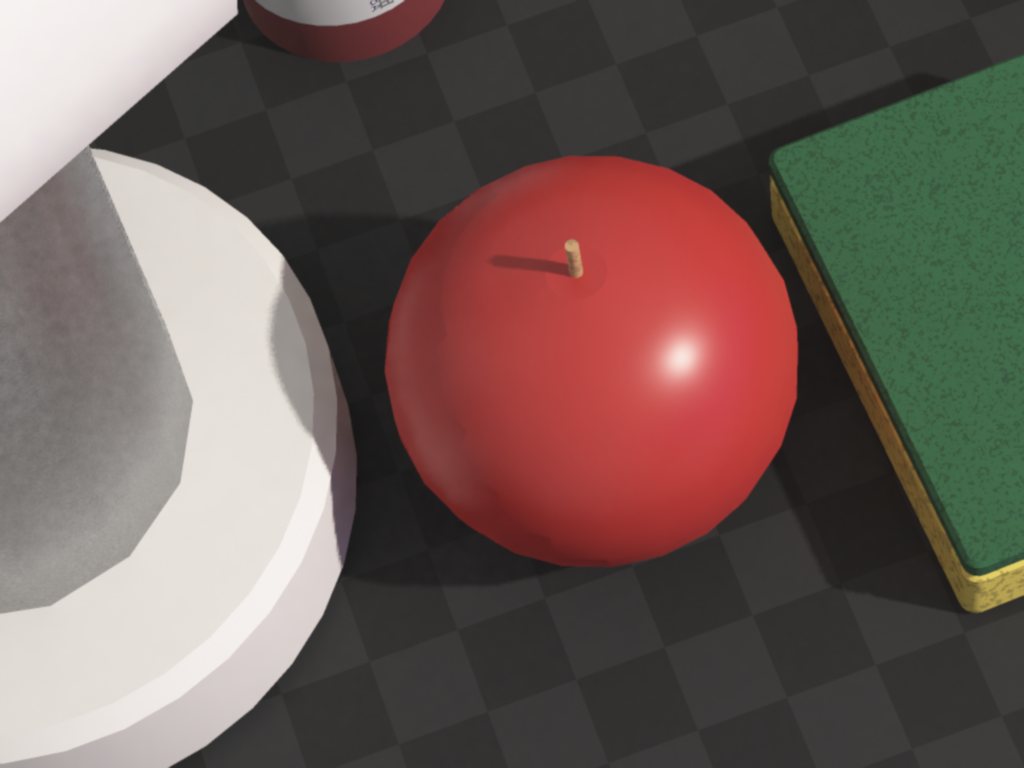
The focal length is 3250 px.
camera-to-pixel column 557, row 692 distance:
0.641m.
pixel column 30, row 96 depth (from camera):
0.479m.
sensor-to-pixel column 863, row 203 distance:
0.653m.
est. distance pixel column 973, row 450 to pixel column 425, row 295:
0.110m.
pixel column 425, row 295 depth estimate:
0.612m.
